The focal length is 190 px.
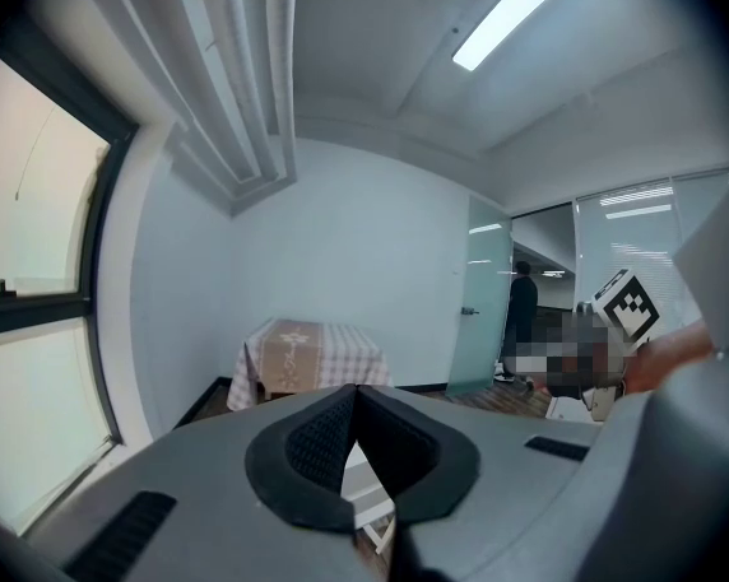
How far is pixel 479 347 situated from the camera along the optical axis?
6.854 feet

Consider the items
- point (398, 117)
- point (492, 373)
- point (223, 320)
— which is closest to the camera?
point (223, 320)

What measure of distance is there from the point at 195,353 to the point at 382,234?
6.073ft

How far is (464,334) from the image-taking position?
2010 mm

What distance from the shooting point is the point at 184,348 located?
3.026 ft

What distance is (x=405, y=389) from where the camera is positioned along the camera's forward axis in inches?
76.59

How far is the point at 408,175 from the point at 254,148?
1.504 metres

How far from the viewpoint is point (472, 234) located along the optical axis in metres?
2.102

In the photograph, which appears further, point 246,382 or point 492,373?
point 492,373

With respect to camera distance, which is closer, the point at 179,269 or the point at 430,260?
the point at 179,269

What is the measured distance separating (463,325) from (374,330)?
1.028m

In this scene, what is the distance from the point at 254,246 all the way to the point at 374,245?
1081 millimetres

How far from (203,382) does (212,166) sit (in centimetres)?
160.6

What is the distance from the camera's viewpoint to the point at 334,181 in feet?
5.445

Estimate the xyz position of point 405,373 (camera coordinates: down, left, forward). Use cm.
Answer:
(87.7, -44.1, 192.7)

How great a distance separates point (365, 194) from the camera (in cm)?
174.6

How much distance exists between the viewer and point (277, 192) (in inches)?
60.14

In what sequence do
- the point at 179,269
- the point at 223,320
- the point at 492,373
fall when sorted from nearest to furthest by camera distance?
the point at 179,269 < the point at 223,320 < the point at 492,373

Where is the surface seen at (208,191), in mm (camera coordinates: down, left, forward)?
(-683, 1058, 1005)

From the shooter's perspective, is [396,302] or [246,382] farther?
[396,302]

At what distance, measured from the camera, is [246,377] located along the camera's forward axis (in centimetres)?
90.3

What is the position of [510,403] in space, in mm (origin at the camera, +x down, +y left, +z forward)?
(1334, -1751, 1801)

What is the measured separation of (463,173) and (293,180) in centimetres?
211.8
